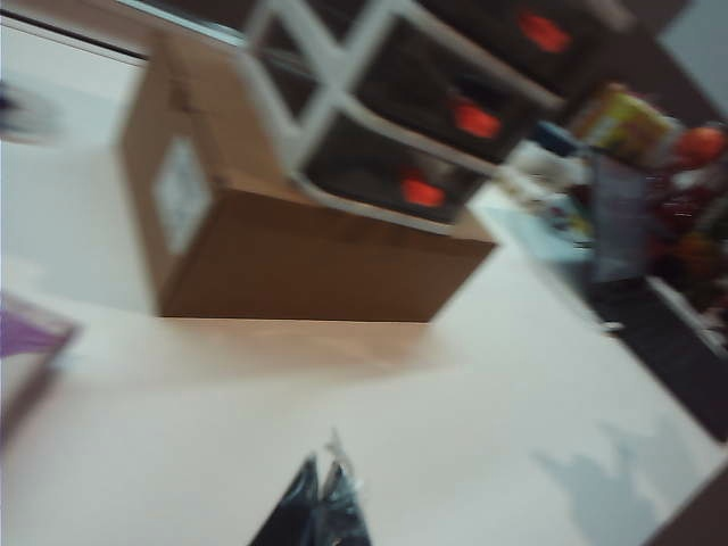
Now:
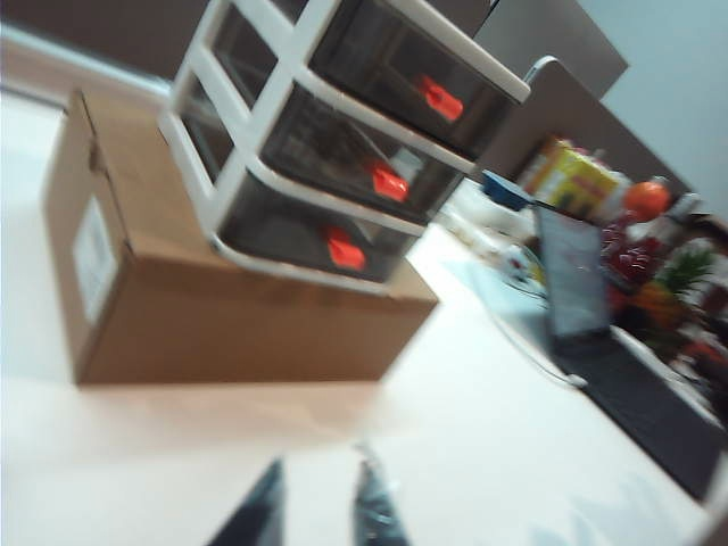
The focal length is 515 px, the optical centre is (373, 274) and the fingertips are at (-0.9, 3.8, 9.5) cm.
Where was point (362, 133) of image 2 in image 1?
[452, 67]
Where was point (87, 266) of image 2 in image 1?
[171, 203]
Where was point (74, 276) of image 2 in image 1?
[155, 214]
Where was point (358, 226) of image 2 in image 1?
[433, 164]
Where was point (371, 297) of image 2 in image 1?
[435, 238]
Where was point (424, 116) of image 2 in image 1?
[520, 48]
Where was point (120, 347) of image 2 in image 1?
[203, 279]
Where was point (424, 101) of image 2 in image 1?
[522, 31]
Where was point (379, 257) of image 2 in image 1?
[448, 197]
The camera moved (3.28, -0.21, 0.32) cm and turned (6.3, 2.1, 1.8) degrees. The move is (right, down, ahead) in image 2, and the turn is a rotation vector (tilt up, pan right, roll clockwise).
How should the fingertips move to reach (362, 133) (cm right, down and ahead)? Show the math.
Same point in image 1: (452, 67)
Lens distortion: small
Corrected for the turn = (452, 67) rotated by (-6.3, -2.1, -1.8) degrees = (425, 129)
Shift in x = 425 − 362 = 63 px
Pixels from centre = 425 − 373 = 52 px
Depth = (focal length × move right − pixels from centre × move ahead) / shift = (515 × 3.28 − 52 × 0.32) / 63 = (1689.2 − 16.64) / 63 = 1672.56 / 63 = 26.5 cm
Right of the camera = (x − centre x) × depth / focal length = (362 − 373) × 26.5 / 515 = -0.6 cm
Down from the camera = (y − centre y) × depth / focal length = (133 − 274) × 26.5 / 515 = -7.3 cm
Offset = (right, down, depth) − fingertips = (-0.6, -7.3, 26.5) − (-0.9, 3.8, 9.5) = (0.3, -11.1, 17.0) cm
Would the fingertips close on that exact spot? no
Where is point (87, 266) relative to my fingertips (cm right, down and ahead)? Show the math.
Same point in image 1: (171, 203)
Lens distortion: small
Corrected for the turn = (171, 203) rotated by (-6.3, -2.1, -1.8) degrees = (149, 266)
Shift in x = 149 − 87 = 62 px
Pixels from centre = 149 − 373 = -224 px
Depth = (focal length × move right − pixels from centre × move ahead) / shift = (515 × 3.28 − (-224) × 0.32) / 62 = (1689.2 − (-71.68)) / 62 = 1760.88 / 62 = 28.4 cm
Right of the camera = (x − centre x) × depth / focal length = (87 − 373) × 28.4 / 515 = -15.8 cm
Down from the camera = (y − centre y) × depth / focal length = (266 − 274) × 28.4 / 515 = -0.4 cm
Offset = (right, down, depth) − fingertips = (-15.8, -0.4, 28.4) − (-0.9, 3.8, 9.5) = (-14.9, -4.2, 18.9) cm
Would the fingertips close on that exact spot? no
